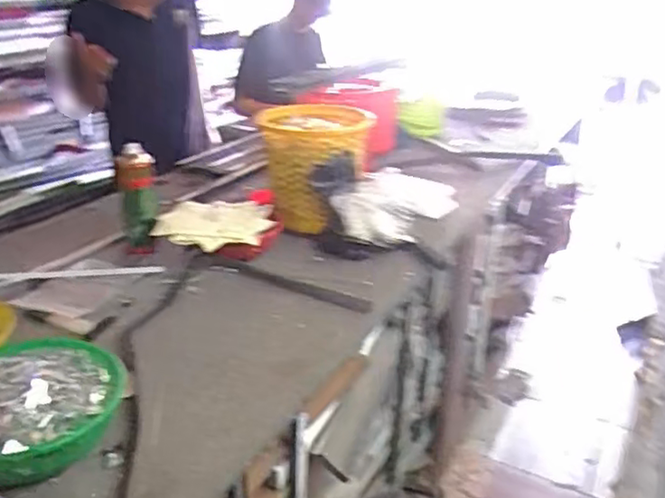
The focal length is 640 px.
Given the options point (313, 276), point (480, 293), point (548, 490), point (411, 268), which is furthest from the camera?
point (548, 490)

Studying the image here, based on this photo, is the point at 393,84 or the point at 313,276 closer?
the point at 313,276

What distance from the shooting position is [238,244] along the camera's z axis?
1.218 m

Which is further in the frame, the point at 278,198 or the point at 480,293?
the point at 480,293

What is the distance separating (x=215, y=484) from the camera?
0.742 meters

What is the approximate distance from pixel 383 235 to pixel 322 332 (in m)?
0.336

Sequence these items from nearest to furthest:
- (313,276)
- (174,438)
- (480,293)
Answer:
(174,438), (313,276), (480,293)

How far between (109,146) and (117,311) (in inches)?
65.92

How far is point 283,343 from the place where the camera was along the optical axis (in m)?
1.057

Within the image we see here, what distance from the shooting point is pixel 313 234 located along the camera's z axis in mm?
1392

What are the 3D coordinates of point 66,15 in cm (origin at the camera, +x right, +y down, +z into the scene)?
(-102.0, -89.5, 245.8)

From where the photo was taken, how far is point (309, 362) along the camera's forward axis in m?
0.988

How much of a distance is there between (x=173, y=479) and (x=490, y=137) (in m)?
1.717

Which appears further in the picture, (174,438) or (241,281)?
(241,281)

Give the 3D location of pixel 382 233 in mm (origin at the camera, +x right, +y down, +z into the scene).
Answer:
(105, -33, 1345)

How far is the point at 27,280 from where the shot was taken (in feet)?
3.891

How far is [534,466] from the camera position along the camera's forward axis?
2.275 meters

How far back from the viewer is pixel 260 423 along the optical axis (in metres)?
0.850

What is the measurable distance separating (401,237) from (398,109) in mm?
767

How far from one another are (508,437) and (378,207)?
1378 mm

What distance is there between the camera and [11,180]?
2.511 m

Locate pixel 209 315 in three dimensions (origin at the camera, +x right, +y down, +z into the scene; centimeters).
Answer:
(-21.6, 11.6, 112.7)

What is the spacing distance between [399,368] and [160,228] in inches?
23.14
